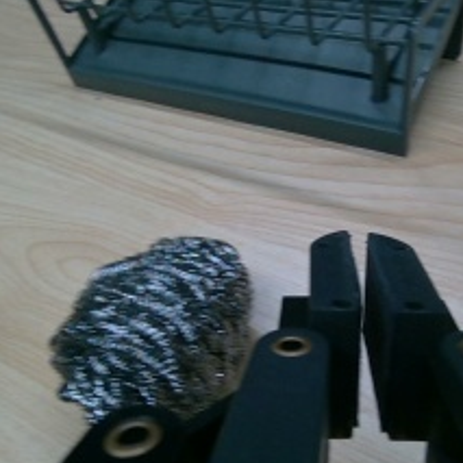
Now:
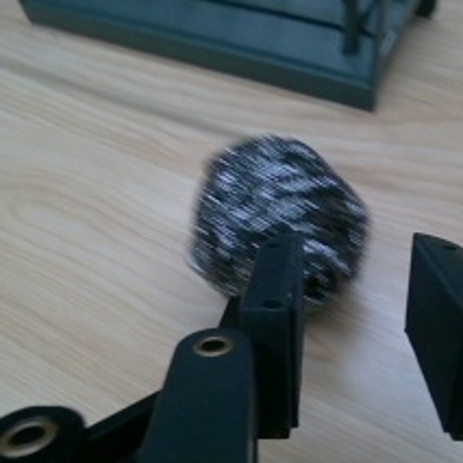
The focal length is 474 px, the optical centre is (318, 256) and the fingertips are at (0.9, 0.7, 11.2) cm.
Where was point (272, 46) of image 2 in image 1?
[303, 98]
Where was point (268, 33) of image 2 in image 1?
[299, 85]
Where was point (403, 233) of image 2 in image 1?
[441, 278]
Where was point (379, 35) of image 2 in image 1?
[409, 82]
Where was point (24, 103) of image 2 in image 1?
[71, 162]
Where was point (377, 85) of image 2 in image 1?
[408, 130]
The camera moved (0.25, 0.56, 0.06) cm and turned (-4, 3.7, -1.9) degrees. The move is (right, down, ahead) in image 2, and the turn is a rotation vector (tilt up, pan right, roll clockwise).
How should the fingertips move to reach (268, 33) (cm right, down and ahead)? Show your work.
In image 1: (299, 85)
Lens distortion: small
With the camera's turn undone = (299, 85) rotated by (4, -3.7, 1.9) degrees = (274, 45)
Disparity in y = 45 - 33 = 12 px
Pixels from centre = 45 - 256 = -211 px
Depth = (focal length · move down - pixels from centre · move ahead) / disparity = (474 · 0.56 - (-211) · 0.06) / 12 = (265.44 - (-12.66)) / 12 = 278.1 / 12 = 23.2 cm
Right of the camera = (x - centre x) · depth / focal length = (268 - 318) · 23.2 / 474 = -2.4 cm
Down from the camera = (y - centre y) · depth / focal length = (33 - 256) · 23.2 / 474 = -10.9 cm
Offset = (right, down, depth) - fingertips = (-2.4, -10.9, 23.2) - (0.9, 0.7, 11.2) = (-3.3, -11.6, 12.0) cm
Would closing now pinch that exact spot? no
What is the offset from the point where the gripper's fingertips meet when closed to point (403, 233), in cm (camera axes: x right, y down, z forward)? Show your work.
In image 1: (441, 278)
Lens distortion: small
With the camera's turn undone = (441, 278) rotated by (4, -3.7, 1.9) degrees = (408, 248)
Disparity in y = 248 - 233 = 15 px
Pixels from centre = 248 - 256 = -8 px
Depth = (focal length · move down - pixels from centre · move ahead) / disparity = (474 · 0.56 - (-8) · 0.06) / 15 = (265.44 - (-0.48)) / 15 = 265.92 / 15 = 17.7 cm
Right of the camera = (x - centre x) · depth / focal length = (403 - 318) · 17.7 / 474 = 3.2 cm
Down from the camera = (y - centre y) · depth / focal length = (233 - 256) · 17.7 / 474 = -0.9 cm
Offset = (right, down, depth) - fingertips = (3.2, -0.9, 17.7) - (0.9, 0.7, 11.2) = (2.3, -1.6, 6.5) cm
Would closing now pinch that exact spot? no
